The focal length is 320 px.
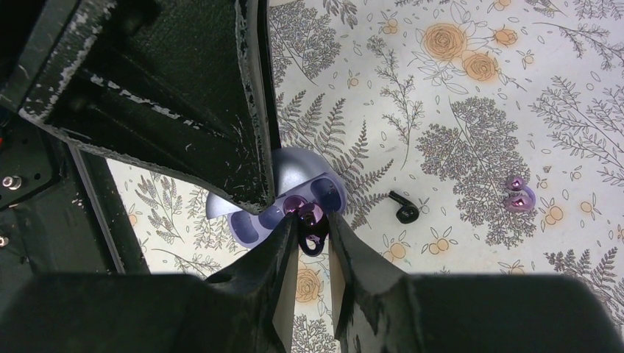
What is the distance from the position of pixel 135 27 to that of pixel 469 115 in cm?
27.1

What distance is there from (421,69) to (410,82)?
17 mm

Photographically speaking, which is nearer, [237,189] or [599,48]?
[237,189]

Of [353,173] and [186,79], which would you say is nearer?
[186,79]

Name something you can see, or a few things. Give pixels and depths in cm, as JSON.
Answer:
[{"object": "unfilled well", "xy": [246, 224], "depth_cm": 16.4}, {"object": "loose purple earbud", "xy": [518, 194], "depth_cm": 26.0}]

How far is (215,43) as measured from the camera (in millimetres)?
88

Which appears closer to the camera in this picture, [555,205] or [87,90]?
[87,90]

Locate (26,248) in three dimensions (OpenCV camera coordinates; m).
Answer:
(-0.264, 0.062, 0.288)

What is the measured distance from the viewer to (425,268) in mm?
258

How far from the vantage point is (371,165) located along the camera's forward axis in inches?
10.97

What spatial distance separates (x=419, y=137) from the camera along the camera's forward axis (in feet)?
0.919

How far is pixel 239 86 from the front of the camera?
0.318 ft

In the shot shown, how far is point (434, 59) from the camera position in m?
0.294

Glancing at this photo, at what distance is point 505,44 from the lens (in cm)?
29.1

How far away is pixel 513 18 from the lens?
0.969ft

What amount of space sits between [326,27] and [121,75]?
0.263m

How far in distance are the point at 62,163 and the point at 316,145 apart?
0.246 metres

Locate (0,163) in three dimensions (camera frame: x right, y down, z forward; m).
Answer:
(-0.301, -0.016, 0.302)
